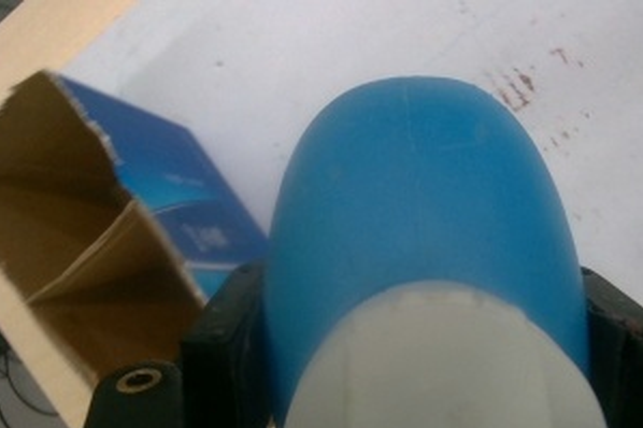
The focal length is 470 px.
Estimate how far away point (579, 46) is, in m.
0.38
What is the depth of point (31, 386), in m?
1.29
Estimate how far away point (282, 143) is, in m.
0.42
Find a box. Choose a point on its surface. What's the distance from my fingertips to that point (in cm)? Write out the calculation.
Where the fingertips would meet: at (403, 289), depth: about 11.4 cm
Box: at (149, 261), depth: about 36.1 cm
Ahead = object depth - fingertip depth = 36.1 - 11.4 = 24.7 cm
Right of the fingertips: about -17.5 cm
Down from the fingertips: about -0.5 cm
Total distance = sqrt(ahead^2 + right^2 + down^2) = sqrt(24.7^2 + (-17.5)^2 + (-0.5)^2) = 30.3 cm
